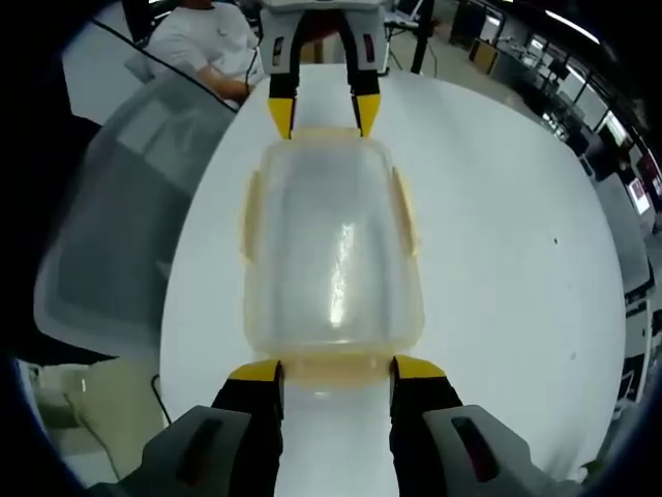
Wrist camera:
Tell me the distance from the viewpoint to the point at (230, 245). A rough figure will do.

approximately 0.23 m

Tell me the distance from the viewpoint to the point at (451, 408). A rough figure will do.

approximately 0.06 m

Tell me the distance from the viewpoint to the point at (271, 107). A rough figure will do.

approximately 0.15 m

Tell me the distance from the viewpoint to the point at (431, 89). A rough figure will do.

approximately 0.38 m

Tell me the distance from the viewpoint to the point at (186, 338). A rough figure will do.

approximately 0.19 m

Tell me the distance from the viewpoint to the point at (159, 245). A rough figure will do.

approximately 0.23 m

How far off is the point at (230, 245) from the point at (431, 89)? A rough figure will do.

approximately 0.55 m

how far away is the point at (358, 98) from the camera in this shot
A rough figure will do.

approximately 0.15 m

